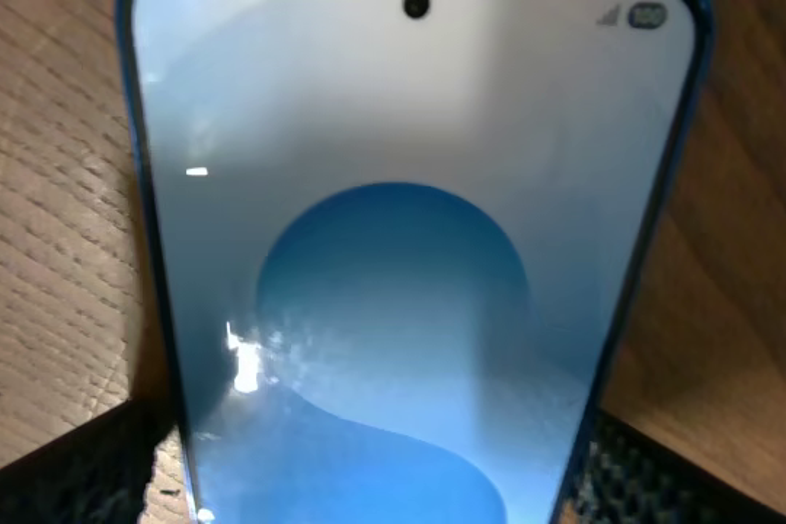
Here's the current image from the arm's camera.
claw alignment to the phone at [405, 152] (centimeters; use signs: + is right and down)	1, -6
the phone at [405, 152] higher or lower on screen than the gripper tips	higher
